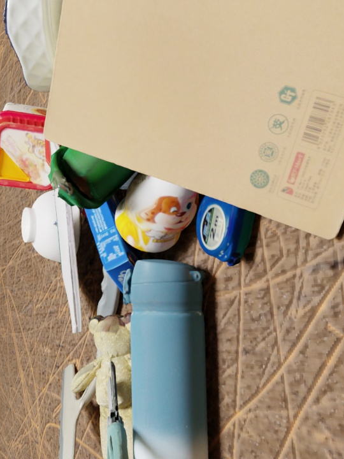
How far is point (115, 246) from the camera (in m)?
0.57
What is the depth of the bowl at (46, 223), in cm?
84.3
